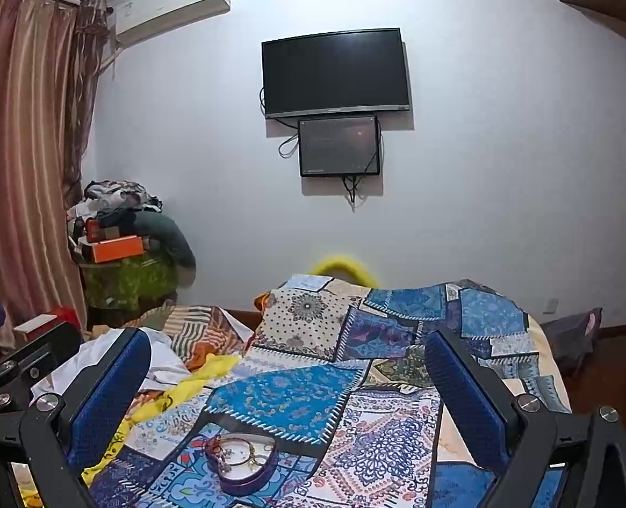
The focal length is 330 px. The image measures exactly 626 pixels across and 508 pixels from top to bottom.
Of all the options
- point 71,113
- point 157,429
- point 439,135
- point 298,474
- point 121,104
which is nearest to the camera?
point 298,474

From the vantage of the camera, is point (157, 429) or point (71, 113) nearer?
point (157, 429)

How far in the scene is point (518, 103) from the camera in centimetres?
134.3

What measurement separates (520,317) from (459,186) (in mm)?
894

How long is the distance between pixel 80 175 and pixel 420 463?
2.386m

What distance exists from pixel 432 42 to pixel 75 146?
2.265 meters

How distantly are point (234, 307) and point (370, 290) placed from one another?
1111 millimetres

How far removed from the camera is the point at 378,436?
402mm

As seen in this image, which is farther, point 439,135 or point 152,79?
point 152,79

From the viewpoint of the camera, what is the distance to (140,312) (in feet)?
5.197

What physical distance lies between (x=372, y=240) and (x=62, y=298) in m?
1.790

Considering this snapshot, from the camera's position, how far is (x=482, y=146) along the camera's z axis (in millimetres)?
1448

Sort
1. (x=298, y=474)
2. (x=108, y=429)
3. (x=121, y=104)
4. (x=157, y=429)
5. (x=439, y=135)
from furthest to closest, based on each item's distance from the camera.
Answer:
(x=121, y=104) → (x=439, y=135) → (x=157, y=429) → (x=298, y=474) → (x=108, y=429)

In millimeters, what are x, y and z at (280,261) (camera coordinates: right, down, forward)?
(-180, 43, 1829)

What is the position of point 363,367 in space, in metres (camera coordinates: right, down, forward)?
(0.111, 0.243, 0.679)

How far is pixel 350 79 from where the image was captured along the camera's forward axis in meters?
1.451

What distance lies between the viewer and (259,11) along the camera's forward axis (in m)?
1.507

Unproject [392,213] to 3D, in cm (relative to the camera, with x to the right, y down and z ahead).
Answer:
(40.2, -19.8, 163.4)

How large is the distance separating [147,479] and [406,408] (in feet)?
1.319

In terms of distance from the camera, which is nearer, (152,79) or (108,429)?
(108,429)

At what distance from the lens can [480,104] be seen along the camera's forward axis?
1.399 meters

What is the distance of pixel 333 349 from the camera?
81.4cm

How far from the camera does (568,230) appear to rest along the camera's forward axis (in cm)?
141.7
